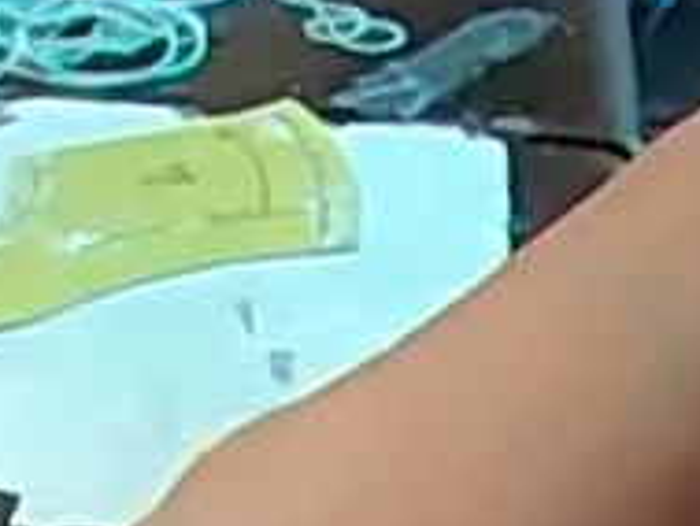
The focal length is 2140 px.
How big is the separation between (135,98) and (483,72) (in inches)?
3.80

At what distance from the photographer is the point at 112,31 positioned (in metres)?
0.594

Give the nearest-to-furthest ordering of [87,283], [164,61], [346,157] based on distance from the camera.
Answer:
[87,283] → [346,157] → [164,61]

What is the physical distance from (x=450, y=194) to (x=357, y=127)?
4.0cm

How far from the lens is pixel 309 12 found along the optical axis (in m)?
0.618

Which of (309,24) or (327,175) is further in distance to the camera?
(309,24)

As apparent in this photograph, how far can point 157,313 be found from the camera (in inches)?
18.26

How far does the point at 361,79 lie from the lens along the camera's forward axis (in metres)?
0.582

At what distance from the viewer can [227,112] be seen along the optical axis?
1.815ft

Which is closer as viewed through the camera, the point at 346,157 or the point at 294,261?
the point at 294,261

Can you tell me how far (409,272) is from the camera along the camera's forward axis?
485 millimetres

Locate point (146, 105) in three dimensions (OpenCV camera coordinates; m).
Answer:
(-0.053, -0.041, 0.557)

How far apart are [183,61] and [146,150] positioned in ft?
0.223

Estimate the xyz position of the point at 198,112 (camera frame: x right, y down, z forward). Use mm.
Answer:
(-39, -39, 557)

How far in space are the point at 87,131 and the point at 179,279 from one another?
86 mm

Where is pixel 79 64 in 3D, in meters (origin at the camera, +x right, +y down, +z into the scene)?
(-0.073, -0.054, 0.579)

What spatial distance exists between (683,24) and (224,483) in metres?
1.048

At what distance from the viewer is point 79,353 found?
1.470 ft

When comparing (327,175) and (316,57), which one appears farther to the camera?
(316,57)

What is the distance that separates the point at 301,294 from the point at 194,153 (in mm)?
73

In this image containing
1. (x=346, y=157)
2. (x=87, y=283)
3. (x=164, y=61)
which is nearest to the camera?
(x=87, y=283)

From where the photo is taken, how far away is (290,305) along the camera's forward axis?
466 mm

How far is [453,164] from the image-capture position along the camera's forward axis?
0.537 metres
